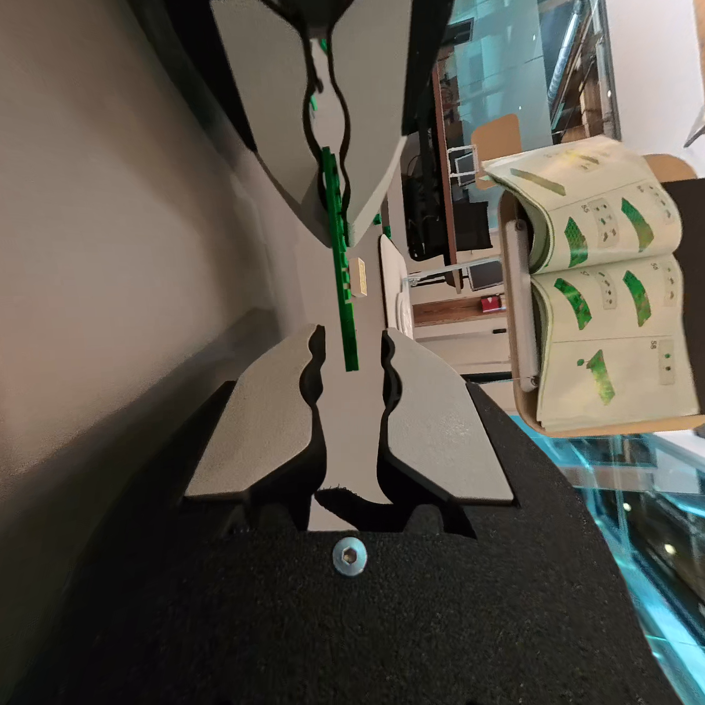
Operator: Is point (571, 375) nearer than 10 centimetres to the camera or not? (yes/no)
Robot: no
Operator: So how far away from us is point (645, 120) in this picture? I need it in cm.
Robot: 297.5 centimetres
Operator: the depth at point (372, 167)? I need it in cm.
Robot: 12.5 centimetres
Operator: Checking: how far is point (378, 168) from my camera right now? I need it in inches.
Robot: 4.9 inches
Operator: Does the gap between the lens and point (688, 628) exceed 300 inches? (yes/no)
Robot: no
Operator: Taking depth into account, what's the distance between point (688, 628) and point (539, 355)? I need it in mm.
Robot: 5487 millimetres
